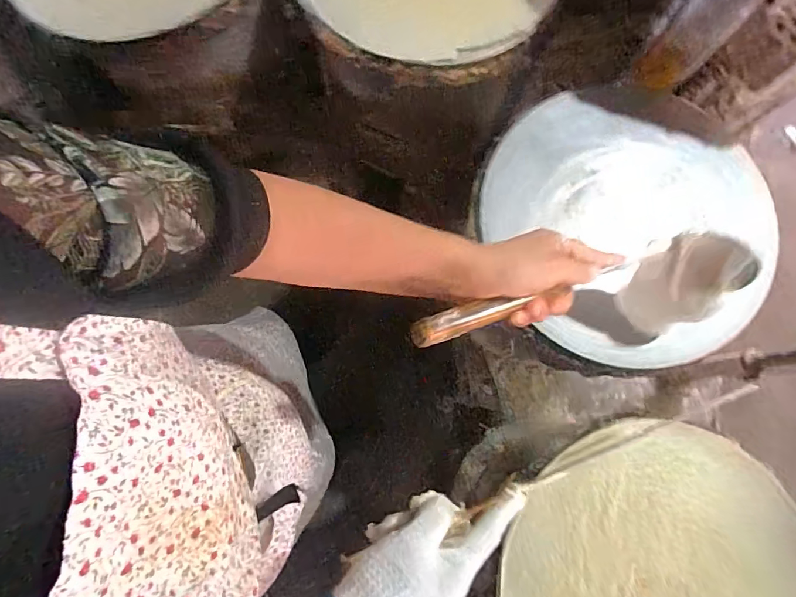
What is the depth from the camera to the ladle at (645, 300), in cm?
44.7
